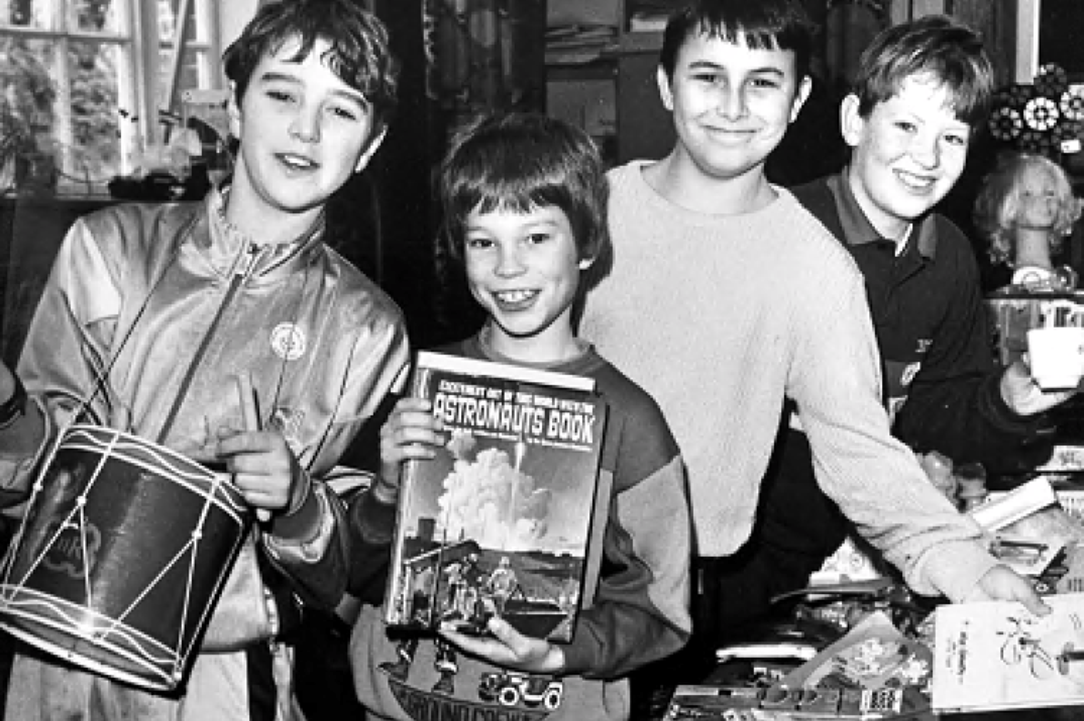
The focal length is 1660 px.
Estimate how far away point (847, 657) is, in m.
2.53
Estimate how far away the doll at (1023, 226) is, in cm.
441.0
